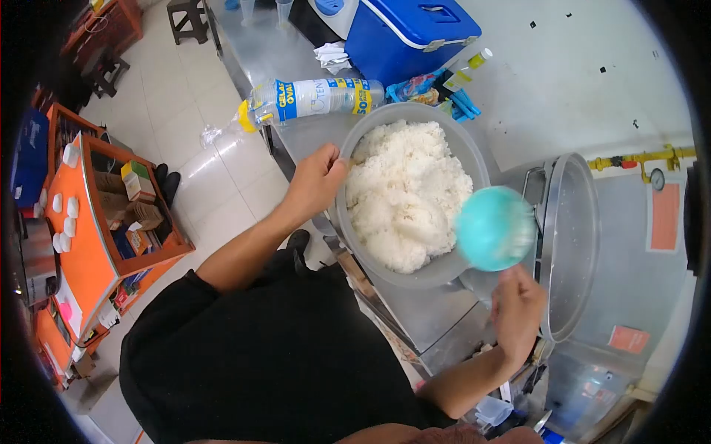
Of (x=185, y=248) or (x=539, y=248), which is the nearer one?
(x=539, y=248)

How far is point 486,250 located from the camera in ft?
0.793

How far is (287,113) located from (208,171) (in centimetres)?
105.4

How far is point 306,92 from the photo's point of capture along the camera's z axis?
1.485 feet

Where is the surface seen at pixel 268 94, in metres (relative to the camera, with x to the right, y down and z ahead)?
(-0.209, -0.291, 0.441)

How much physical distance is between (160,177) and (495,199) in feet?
5.665

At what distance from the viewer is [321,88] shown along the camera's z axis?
463 millimetres

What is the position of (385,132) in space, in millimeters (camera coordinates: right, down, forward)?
(54, -172, 424)

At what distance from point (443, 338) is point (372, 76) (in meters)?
0.882

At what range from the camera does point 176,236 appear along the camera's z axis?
1.006 metres

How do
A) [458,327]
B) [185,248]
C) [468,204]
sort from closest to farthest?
1. [468,204]
2. [458,327]
3. [185,248]

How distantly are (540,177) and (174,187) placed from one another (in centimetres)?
174.6

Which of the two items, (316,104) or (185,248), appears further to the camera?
(185,248)

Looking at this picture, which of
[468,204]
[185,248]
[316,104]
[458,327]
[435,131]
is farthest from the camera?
[185,248]

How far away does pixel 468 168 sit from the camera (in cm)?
47.0

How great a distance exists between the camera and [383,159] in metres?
0.406

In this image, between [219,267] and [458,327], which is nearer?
[219,267]

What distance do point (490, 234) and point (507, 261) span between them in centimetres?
3.9

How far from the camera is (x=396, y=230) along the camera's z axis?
1.355 feet

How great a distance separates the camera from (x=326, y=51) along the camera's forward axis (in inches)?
20.57

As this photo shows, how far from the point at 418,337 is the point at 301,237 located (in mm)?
814

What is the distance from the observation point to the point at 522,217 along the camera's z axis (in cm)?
20.4

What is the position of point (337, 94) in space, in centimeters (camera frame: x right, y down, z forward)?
(-5.2, -30.3, 48.8)
